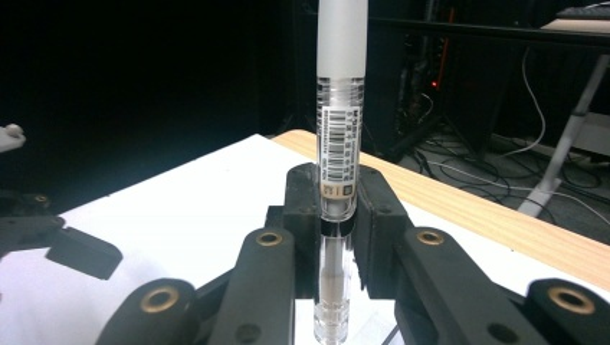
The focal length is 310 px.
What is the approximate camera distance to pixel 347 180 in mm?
86

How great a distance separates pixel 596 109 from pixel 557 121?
0.739 ft

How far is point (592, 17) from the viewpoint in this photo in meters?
1.121

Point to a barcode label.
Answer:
[338, 144]

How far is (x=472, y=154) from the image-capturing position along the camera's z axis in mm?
1543

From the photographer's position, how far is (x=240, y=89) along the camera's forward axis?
1078 millimetres

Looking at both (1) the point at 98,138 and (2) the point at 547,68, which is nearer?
(1) the point at 98,138

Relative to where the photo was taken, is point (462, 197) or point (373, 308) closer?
point (373, 308)

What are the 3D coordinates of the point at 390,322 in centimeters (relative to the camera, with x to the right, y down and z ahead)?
(6.8, 11.7, 24.2)

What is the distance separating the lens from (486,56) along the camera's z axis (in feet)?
4.661

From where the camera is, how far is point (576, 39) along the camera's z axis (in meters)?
0.794

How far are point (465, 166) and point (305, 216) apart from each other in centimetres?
174.3

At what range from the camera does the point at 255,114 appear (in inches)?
45.62

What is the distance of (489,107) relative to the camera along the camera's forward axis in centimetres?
138.7

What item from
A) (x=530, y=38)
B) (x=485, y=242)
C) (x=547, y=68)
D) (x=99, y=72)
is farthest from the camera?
(x=547, y=68)

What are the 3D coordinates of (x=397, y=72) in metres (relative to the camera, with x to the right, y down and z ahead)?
(0.418, -0.447, 1.383)

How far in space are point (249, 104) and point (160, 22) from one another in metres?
0.385

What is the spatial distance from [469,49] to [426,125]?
44.0cm
